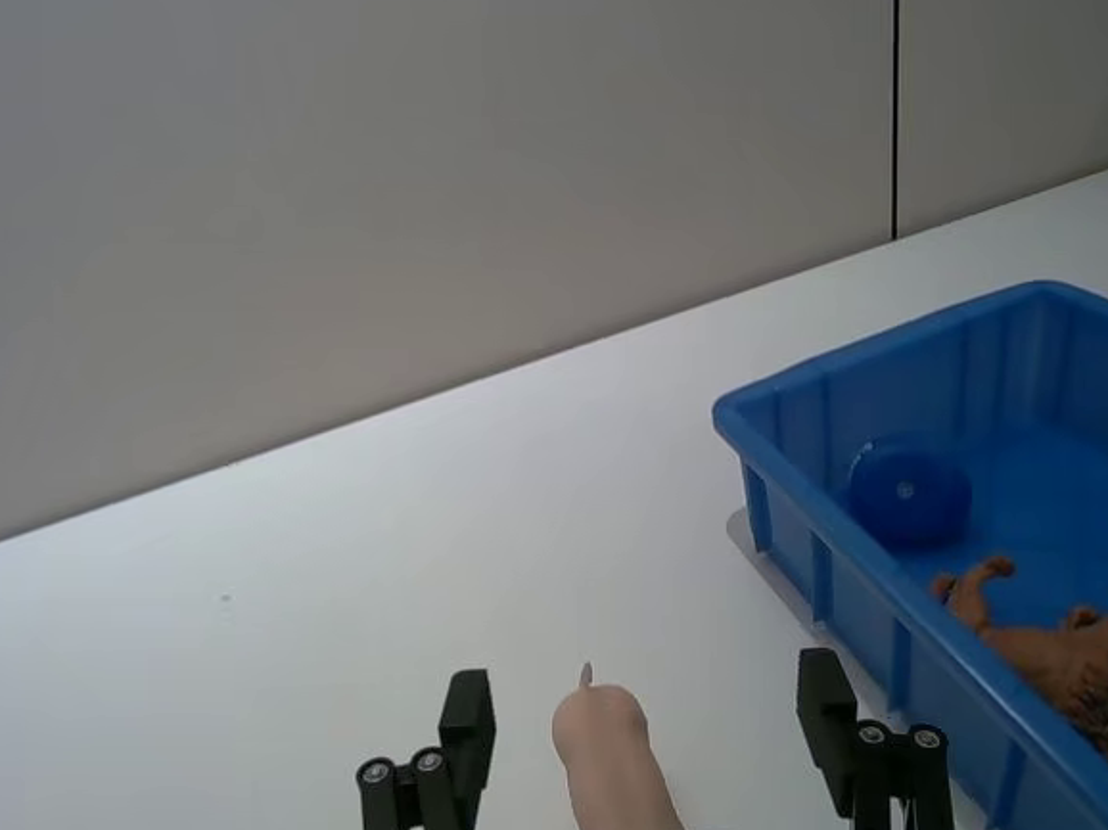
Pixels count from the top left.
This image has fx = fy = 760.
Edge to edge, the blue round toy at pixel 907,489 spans 5 centimeters.
